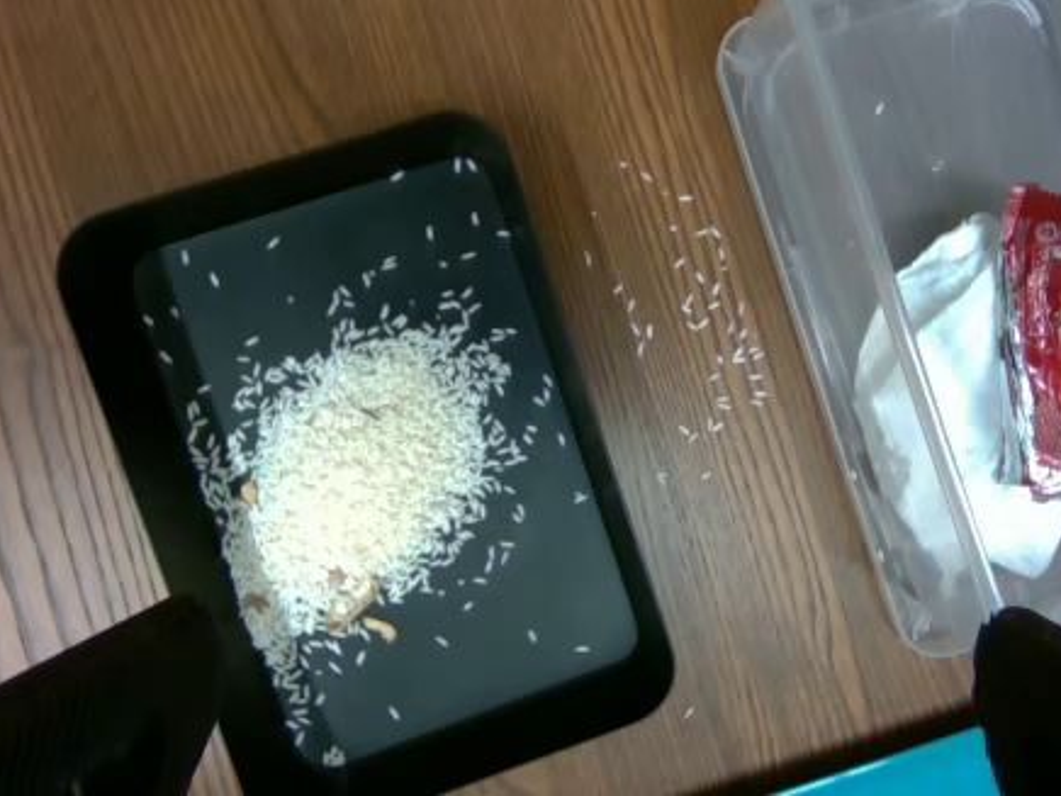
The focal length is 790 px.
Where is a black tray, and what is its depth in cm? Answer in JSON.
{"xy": [495, 699], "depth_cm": 36.9}
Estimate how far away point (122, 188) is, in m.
0.348
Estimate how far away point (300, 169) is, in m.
0.331
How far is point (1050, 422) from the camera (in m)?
0.333
